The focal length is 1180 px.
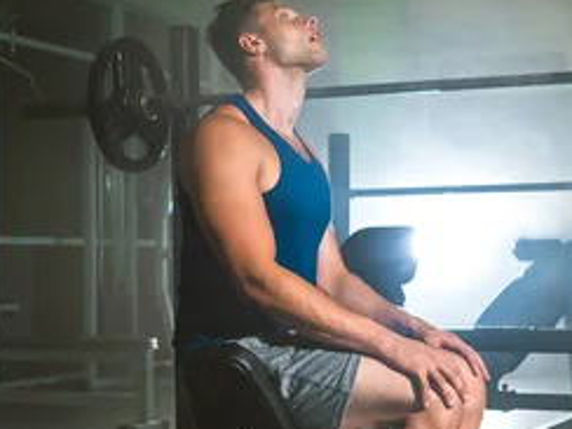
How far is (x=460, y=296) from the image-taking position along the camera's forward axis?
8.60m

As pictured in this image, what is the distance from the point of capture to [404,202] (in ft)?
28.8

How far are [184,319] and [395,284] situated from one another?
42.2 inches

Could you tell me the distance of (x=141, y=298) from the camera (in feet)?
25.7

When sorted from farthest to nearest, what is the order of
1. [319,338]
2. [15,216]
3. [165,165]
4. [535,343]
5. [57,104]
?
1. [15,216]
2. [165,165]
3. [57,104]
4. [535,343]
5. [319,338]

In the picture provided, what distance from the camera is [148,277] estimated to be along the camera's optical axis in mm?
8060

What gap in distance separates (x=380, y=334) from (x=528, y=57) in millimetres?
7219

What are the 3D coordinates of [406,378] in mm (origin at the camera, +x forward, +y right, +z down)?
(1756, 181, 247)

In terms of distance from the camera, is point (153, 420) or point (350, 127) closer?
point (153, 420)

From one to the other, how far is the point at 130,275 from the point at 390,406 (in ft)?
14.9

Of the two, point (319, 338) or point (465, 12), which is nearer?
point (319, 338)

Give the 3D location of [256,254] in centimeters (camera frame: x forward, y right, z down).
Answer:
(174, -4, 6)

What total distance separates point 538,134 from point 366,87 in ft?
21.6

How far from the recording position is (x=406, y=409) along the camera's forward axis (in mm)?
1758

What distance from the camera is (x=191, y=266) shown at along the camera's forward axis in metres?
1.94

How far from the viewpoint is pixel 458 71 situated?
8957 millimetres

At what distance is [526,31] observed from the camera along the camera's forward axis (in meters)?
8.50

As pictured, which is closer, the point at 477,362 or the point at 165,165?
the point at 477,362

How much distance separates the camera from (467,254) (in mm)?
8479

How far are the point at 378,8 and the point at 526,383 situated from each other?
3577 mm

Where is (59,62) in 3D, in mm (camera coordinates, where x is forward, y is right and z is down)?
(7550, -1398, -945)

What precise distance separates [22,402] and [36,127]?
2.19 m

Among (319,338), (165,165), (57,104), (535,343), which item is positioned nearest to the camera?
(319,338)
